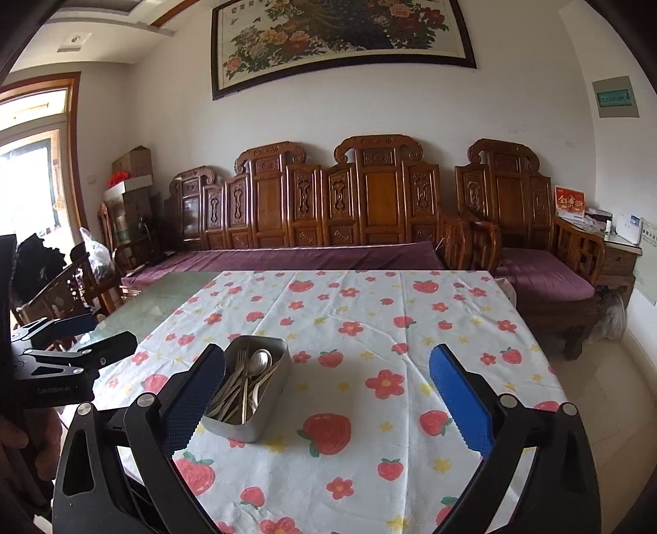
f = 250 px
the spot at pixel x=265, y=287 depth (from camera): 0.8 metres
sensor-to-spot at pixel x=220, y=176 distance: 1.6 metres
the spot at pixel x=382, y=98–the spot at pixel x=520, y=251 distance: 1.2 metres
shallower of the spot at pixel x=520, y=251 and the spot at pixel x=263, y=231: the spot at pixel x=520, y=251
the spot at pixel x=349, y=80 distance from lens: 1.2 metres
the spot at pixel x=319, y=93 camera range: 1.3 metres
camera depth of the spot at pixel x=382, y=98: 1.2 metres
